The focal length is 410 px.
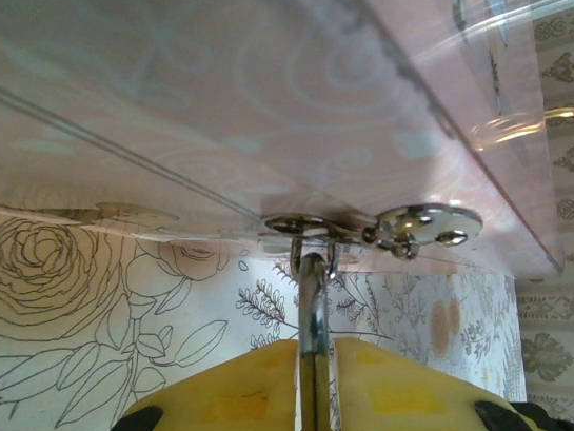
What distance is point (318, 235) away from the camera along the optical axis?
0.228ft

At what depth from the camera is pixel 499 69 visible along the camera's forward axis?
6.4 centimetres

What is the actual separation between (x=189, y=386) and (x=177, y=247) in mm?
50

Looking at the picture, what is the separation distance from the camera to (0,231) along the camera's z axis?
83mm

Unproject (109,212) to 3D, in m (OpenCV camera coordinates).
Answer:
(-0.030, -0.001, 0.071)

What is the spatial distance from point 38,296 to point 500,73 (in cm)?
9.8

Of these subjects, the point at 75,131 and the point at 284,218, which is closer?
the point at 75,131

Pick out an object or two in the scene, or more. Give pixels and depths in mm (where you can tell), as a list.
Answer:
- pink tin (233, 81)
- metal hasp (420, 226): 54 mm

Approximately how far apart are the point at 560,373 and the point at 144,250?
2.148 feet

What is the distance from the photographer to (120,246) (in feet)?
0.34

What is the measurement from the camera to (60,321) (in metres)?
0.09

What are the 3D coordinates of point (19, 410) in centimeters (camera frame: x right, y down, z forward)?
(-5.2, 3.8, 8.2)

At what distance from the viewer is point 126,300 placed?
10.2cm

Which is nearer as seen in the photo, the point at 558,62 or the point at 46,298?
the point at 46,298

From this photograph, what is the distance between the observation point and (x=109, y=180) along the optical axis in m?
0.05

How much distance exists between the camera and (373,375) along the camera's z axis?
7.2 centimetres

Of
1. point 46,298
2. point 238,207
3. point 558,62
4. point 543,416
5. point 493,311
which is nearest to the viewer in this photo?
point 238,207

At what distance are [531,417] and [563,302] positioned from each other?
50.0 centimetres
